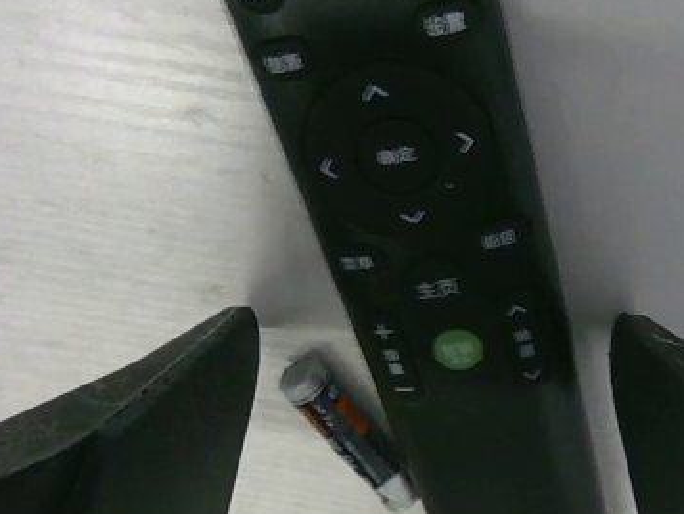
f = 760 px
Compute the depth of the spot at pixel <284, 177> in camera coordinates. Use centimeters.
13.8 centimeters.
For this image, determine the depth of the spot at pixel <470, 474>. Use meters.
0.152 meters.
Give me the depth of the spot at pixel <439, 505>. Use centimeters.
16.0 centimeters.
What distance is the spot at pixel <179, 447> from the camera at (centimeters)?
10.8 centimeters.
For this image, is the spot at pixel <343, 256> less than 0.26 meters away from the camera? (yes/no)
Yes.
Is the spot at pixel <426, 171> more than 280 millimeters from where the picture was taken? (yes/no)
No.
